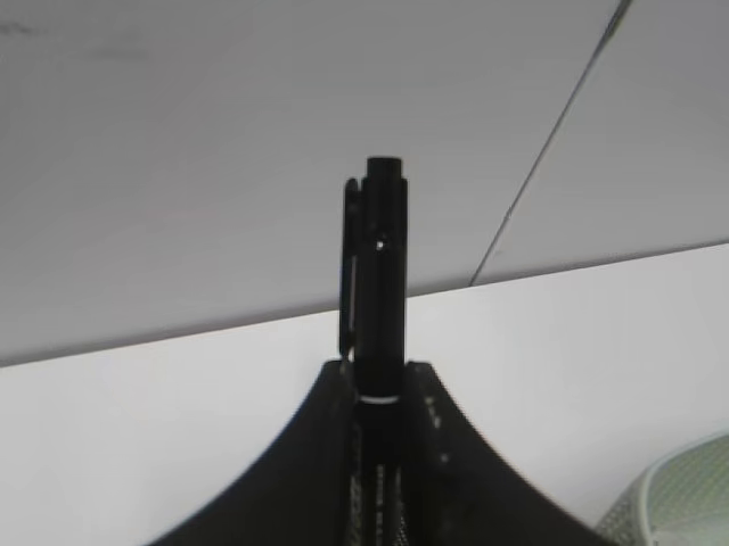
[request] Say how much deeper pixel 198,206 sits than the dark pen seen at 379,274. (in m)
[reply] 0.131 meters.
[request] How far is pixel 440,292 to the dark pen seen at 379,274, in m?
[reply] 0.240 meters.
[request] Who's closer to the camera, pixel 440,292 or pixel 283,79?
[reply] Pixel 283,79.
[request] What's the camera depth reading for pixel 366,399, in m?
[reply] 0.115 meters.
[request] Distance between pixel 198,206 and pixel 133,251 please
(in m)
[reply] 0.034 meters.
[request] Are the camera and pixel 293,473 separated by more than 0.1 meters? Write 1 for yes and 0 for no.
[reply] 0
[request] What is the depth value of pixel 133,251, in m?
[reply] 0.247 meters.
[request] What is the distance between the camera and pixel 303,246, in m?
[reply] 0.287 meters.
